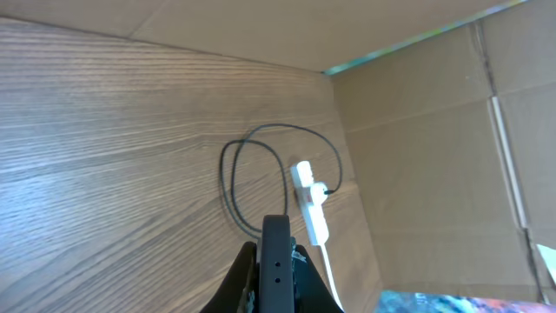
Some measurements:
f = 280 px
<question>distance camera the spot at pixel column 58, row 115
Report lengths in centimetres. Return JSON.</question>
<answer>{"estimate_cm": 32.0}</answer>
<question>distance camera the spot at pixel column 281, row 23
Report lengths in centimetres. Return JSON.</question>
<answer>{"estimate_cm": 50.6}</answer>
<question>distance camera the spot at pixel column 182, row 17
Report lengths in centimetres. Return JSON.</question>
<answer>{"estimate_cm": 39.7}</answer>
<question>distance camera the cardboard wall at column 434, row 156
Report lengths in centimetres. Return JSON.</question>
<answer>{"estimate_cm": 87.6}</answer>
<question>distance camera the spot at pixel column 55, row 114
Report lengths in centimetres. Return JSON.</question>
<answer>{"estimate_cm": 31.7}</answer>
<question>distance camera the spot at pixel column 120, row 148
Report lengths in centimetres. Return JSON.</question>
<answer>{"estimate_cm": 36.9}</answer>
